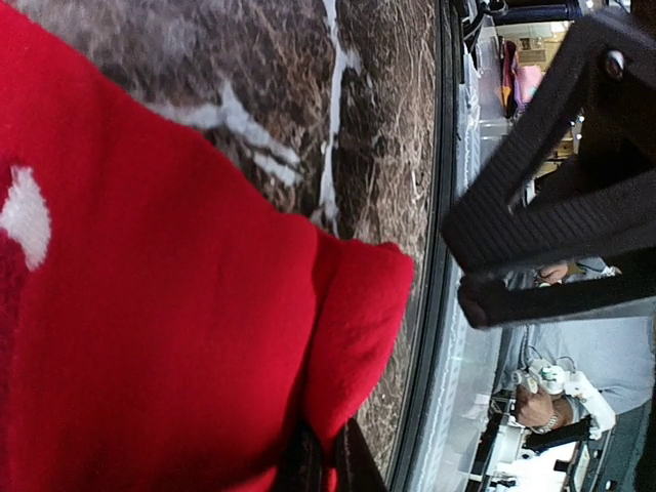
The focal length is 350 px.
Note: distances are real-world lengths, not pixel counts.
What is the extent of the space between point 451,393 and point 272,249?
24.2 cm

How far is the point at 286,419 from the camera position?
77 millimetres

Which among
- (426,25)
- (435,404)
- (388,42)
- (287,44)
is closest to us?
(287,44)

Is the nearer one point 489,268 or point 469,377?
point 489,268

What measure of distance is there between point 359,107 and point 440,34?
0.158 m

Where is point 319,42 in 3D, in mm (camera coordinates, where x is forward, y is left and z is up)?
(95, 0, 63)

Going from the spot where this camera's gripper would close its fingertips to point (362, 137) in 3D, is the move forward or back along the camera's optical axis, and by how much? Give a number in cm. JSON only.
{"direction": "forward", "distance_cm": 2.8}

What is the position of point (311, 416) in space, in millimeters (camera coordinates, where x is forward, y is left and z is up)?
(80, 2, -42)

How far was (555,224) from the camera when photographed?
5.9cm

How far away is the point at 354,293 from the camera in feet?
0.277

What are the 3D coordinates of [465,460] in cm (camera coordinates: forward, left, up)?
(43.5, -22.1, -32.2)

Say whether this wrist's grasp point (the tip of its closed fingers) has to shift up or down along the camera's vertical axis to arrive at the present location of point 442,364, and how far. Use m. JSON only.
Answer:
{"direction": "down", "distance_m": 0.027}

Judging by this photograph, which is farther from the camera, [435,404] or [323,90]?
[435,404]

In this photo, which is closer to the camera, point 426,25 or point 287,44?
point 287,44

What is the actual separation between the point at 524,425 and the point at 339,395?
984mm

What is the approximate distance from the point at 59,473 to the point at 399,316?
0.082m

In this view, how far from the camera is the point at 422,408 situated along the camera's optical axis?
0.678 ft

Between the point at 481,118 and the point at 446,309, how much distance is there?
0.660 feet

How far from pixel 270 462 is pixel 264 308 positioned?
39mm

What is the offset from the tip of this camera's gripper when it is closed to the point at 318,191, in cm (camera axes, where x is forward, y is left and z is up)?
(0.9, 0.3, 6.8)

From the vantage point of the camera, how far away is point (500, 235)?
0.066 metres

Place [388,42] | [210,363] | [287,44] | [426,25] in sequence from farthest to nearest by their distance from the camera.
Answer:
[426,25] > [388,42] > [287,44] > [210,363]

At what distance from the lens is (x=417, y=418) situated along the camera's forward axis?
0.645 ft

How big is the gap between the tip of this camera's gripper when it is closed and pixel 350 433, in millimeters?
16

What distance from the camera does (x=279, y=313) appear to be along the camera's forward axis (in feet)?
0.244

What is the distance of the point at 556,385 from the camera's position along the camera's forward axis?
740 millimetres

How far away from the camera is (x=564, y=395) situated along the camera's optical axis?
0.730m
